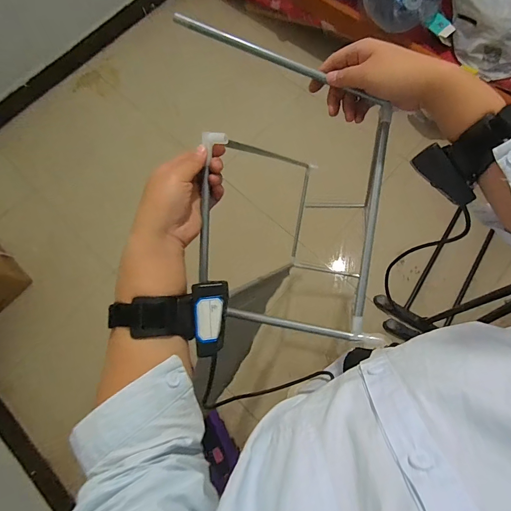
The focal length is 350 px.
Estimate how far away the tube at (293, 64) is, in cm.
38.3
